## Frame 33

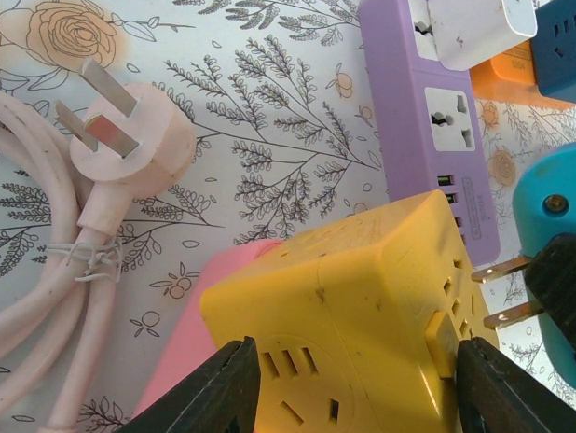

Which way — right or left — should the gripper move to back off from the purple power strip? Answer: left
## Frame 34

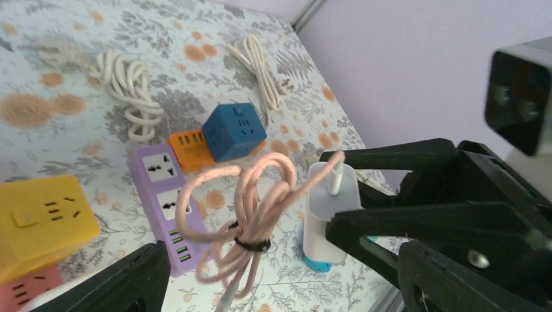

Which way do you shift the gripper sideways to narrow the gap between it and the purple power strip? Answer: left
